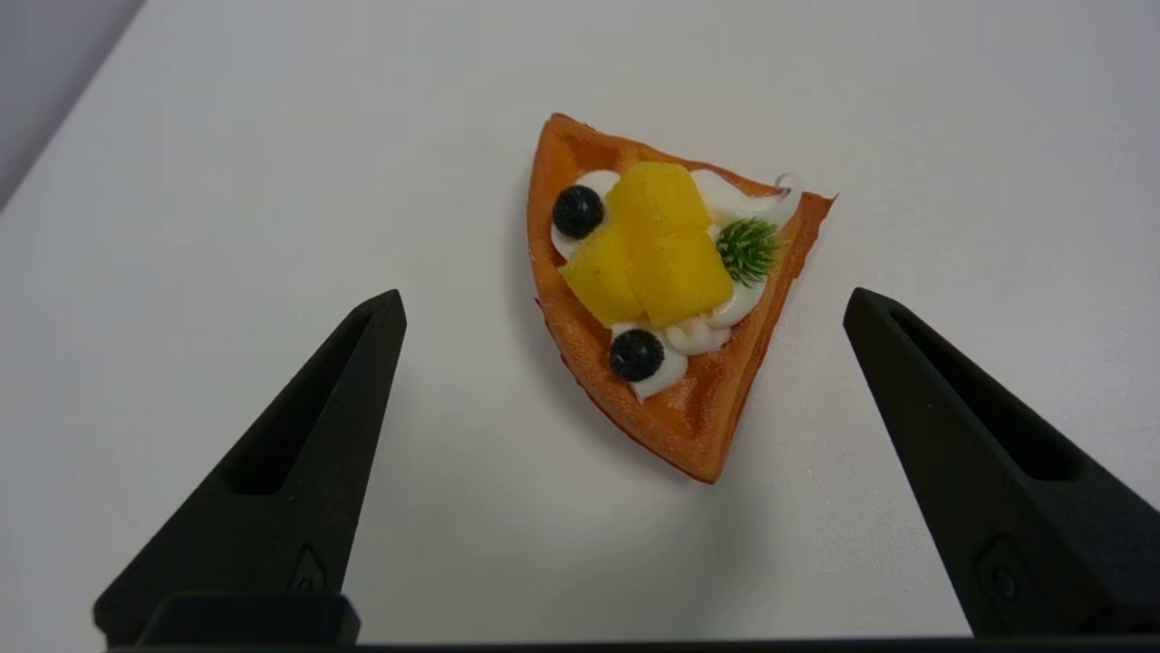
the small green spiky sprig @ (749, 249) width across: 1.6 centimeters.
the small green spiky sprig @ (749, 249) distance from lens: 14.6 centimeters.
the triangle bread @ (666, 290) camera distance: 13.9 centimeters.
